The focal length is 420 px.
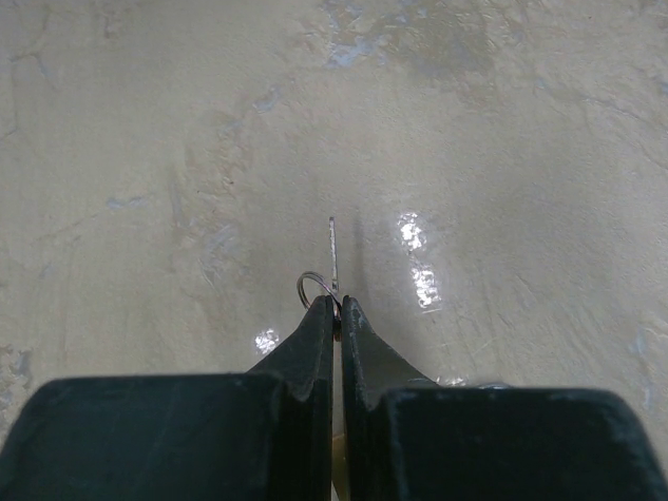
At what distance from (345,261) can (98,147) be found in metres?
0.138

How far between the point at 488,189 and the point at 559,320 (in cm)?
5.9

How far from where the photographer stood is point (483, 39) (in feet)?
0.623

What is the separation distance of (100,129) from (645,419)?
0.266 meters

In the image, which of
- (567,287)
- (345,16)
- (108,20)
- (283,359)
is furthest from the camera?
(108,20)

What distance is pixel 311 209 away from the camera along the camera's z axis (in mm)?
181

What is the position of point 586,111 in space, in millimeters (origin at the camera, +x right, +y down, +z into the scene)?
(107, -59, 174)

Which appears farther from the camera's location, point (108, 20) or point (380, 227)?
point (108, 20)

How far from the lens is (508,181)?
17.1 cm

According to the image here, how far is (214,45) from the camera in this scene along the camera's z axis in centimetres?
21.2

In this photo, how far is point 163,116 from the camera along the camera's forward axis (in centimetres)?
20.6

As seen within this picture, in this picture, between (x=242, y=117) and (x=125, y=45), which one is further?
(x=125, y=45)

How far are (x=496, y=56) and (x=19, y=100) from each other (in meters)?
0.244

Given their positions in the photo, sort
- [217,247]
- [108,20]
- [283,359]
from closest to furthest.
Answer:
[283,359] → [217,247] → [108,20]

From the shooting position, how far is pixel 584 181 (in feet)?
0.545

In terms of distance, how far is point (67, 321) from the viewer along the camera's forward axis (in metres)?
0.185

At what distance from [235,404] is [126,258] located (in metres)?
0.179

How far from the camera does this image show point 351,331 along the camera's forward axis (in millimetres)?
106

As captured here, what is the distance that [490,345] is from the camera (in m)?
0.156

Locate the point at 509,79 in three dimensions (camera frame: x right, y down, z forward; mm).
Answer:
(78, -76, 183)

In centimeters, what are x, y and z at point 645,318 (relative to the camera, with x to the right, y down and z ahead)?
(11.6, 2.5, 15.0)

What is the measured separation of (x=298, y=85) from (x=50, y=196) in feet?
0.435

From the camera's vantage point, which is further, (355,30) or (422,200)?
(355,30)
